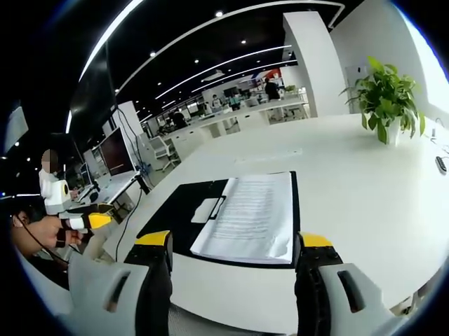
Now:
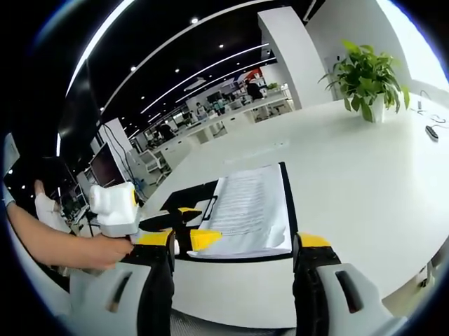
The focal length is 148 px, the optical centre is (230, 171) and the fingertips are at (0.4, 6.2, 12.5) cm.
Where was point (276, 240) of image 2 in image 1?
[278, 251]
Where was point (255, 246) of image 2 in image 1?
[257, 253]
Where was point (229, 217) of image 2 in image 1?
[235, 220]
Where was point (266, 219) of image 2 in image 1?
[271, 228]
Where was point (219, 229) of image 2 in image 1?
[224, 230]
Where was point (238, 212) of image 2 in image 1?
[244, 216]
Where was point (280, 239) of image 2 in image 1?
[283, 250]
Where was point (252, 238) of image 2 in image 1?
[256, 245]
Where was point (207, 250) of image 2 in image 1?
[210, 250]
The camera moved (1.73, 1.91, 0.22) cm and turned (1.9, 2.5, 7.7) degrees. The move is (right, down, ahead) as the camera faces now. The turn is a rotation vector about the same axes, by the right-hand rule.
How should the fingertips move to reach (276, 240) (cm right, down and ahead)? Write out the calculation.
Same point in image 1: (278, 251)
Lens distortion: too large to triangulate
Depth: about 22.5 cm
Right of the camera: about 7.9 cm
Down from the camera: about 12.0 cm
Offset = (right, down, depth) - fingertips = (7.9, 12.0, 22.5) - (0.4, 6.2, 12.5) = (7.5, 5.8, 10.0) cm
Between the fingers? no
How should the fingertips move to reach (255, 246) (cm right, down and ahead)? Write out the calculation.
Same point in image 1: (257, 253)
Lens distortion: too large to triangulate
Depth: about 23.4 cm
Right of the camera: about 4.3 cm
Down from the camera: about 13.3 cm
Offset = (right, down, depth) - fingertips = (4.3, 13.3, 23.4) - (0.4, 6.2, 12.5) = (3.9, 7.1, 10.9) cm
Between the fingers? no
